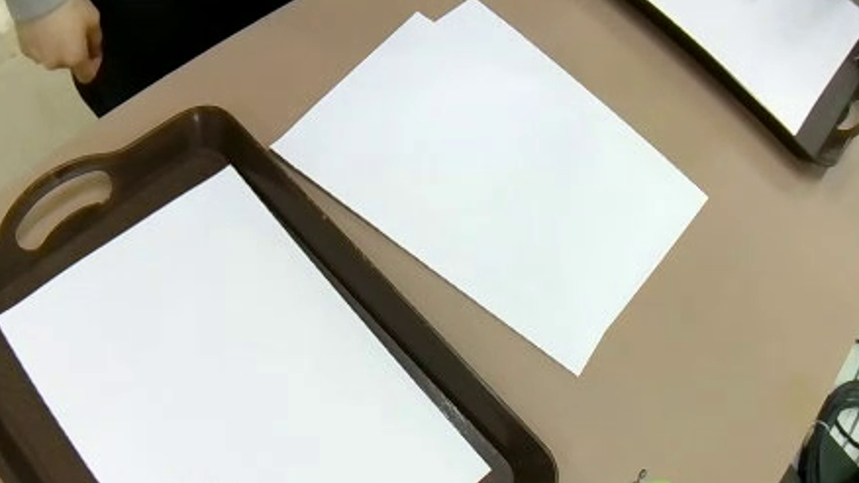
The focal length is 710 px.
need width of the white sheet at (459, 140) 0.302 m
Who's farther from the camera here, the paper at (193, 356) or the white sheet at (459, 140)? The white sheet
